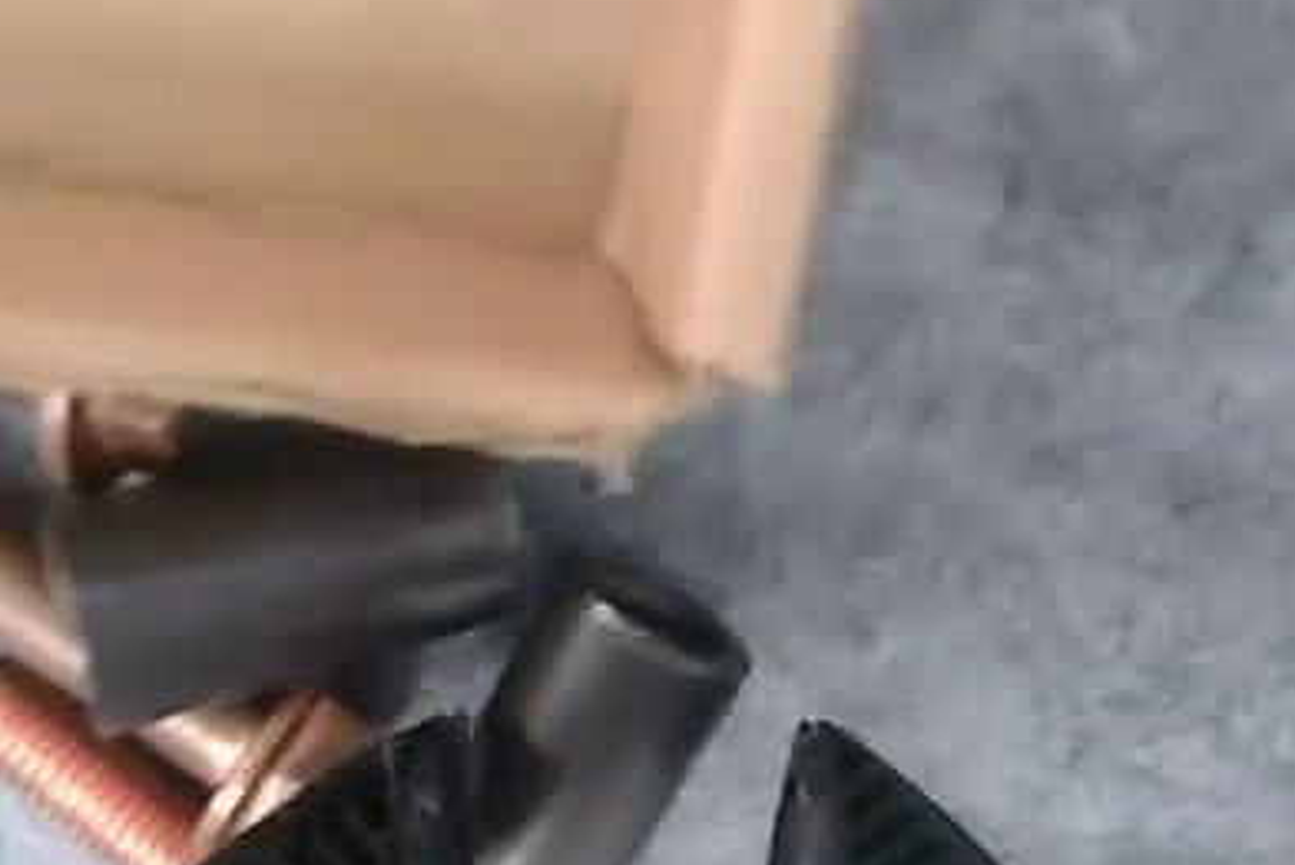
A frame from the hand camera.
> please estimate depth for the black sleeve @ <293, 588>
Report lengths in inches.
4.5 in
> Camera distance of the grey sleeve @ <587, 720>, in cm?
11.9 cm
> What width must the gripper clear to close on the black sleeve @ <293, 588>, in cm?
1.7 cm
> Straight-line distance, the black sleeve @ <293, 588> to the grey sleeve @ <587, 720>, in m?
0.025 m
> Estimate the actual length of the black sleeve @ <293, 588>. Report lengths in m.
0.034 m
